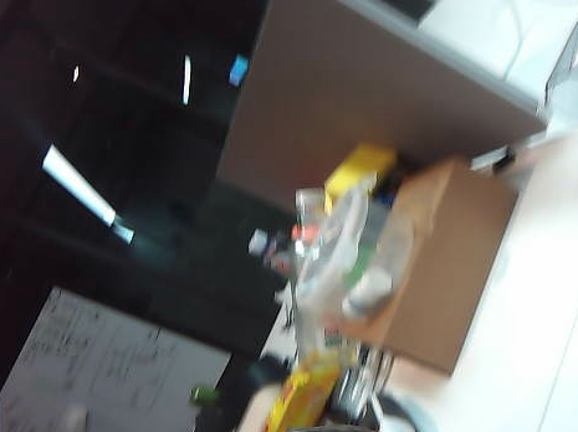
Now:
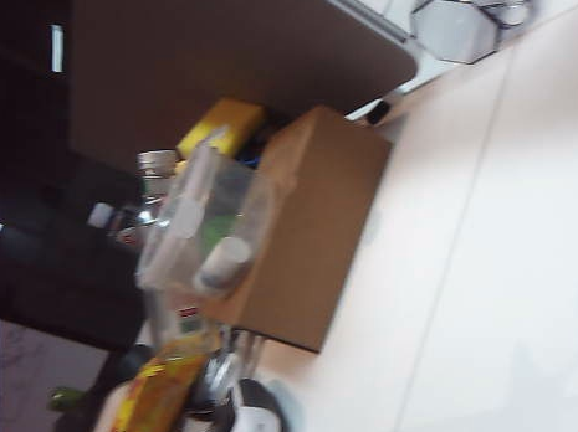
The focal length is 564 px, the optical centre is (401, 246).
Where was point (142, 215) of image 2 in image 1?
[296, 245]
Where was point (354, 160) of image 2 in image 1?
[485, 206]
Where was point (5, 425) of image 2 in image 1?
[136, 415]
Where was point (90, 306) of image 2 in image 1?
[213, 311]
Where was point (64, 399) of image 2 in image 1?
[203, 396]
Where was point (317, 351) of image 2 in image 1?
[450, 373]
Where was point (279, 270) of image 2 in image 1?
[418, 301]
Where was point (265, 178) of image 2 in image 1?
[403, 218]
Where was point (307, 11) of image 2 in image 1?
[455, 83]
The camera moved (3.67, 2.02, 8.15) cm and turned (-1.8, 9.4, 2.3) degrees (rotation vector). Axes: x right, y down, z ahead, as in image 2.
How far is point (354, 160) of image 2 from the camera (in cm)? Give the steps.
In image 1: (485, 206)
Lens distortion: small
Corrected for the turn = (485, 206) rotated by (1.8, -9.4, -2.3) degrees = (390, 187)
Disparity in x = 390 - 354 = 36 px
Pixels from centre = 390 - 401 = -11 px
Depth = (focal length · move right - pixels from centre · move ahead) / disparity = (564 · 3.67 - (-11) · 8.15) / 36 = (2069.88 - (-89.65)) / 36 = 2159.53 / 36 = 60.0 cm
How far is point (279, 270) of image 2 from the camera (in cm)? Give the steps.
In image 1: (418, 301)
Lens distortion: small
Corrected for the turn = (418, 301) rotated by (1.8, -9.4, -2.3) degrees = (327, 285)
Disparity in x = 327 - 279 = 48 px
Pixels from centre = 327 - 401 = -74 px
Depth = (focal length · move right - pixels from centre · move ahead) / disparity = (564 · 3.67 - (-74) · 8.15) / 48 = (2069.88 - (-603.1)) / 48 = 2672.98 / 48 = 55.7 cm
